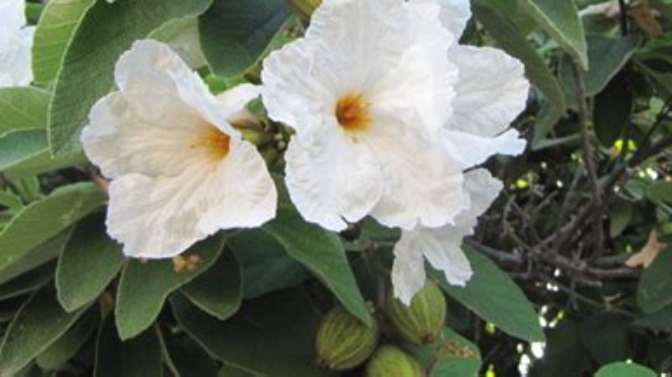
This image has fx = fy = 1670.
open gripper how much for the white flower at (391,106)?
Around 0.061 m

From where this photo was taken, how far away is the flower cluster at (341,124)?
Around 0.387 m

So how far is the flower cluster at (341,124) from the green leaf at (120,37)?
Around 0.056 m

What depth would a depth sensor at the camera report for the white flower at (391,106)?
Around 0.383 m

